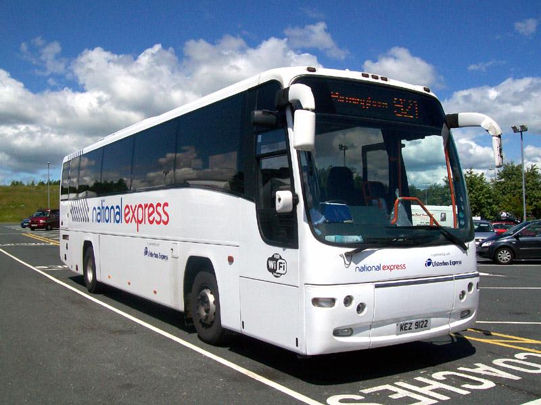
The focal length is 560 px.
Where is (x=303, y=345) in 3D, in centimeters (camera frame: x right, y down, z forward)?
(32, 140, 547)

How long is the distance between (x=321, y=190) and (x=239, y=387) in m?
2.16

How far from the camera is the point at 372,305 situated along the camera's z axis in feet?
18.3

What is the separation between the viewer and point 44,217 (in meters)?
52.1

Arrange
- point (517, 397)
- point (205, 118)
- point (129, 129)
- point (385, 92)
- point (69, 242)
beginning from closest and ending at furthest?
1. point (517, 397)
2. point (385, 92)
3. point (205, 118)
4. point (129, 129)
5. point (69, 242)

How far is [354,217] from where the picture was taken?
227 inches

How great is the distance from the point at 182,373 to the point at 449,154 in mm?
4064

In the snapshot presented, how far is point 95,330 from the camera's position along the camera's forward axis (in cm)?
855

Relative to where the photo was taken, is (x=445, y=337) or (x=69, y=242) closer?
(x=445, y=337)

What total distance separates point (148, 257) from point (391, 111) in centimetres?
484

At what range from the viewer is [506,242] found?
19.9 m

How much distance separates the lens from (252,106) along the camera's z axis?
656 cm

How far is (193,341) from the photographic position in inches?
305

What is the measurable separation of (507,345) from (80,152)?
34.3 feet

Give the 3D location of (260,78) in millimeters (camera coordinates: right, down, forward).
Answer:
(-121, -1431, 6457)

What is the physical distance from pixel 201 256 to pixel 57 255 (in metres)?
18.2

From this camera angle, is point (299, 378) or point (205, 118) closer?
point (299, 378)

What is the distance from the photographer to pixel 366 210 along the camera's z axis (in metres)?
5.95

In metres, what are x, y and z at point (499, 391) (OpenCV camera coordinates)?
(2.22, 1.84, 5.43)

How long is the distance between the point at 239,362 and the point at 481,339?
3.48 meters

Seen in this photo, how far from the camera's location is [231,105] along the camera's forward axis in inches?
279

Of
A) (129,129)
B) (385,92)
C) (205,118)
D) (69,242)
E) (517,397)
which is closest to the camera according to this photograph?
(517,397)

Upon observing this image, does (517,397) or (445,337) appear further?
(445,337)
